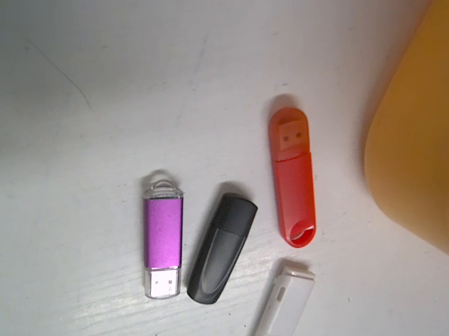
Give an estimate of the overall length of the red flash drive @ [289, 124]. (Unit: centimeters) approximately 6.4 centimeters
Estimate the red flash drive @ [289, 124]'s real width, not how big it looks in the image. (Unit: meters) approximately 0.018 meters
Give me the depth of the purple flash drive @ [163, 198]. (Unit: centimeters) approximately 15.1 centimeters
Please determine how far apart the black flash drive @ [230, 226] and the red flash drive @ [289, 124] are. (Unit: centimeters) approximately 5.0 centimeters
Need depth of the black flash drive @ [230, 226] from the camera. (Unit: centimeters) approximately 16.2 centimeters
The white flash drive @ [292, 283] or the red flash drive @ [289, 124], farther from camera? the white flash drive
